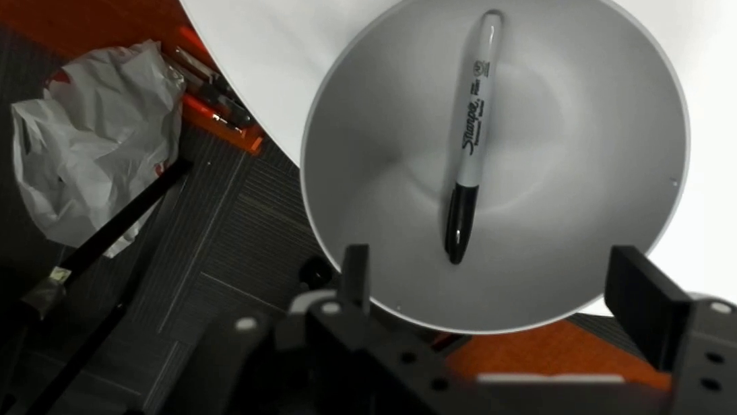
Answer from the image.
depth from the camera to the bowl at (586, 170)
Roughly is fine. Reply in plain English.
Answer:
Looks like 26 centimetres.
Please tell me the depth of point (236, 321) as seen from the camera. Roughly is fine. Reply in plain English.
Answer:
Its depth is about 11 centimetres.
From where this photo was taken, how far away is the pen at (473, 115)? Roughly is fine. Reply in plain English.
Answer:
Close to 25 centimetres.
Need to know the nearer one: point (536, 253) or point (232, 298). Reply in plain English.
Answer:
That would be point (536, 253).
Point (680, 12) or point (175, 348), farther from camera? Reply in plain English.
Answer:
Probably point (175, 348).
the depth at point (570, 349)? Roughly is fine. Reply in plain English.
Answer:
Close to 122 centimetres.
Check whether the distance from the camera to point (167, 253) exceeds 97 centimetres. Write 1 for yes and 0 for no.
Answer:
1
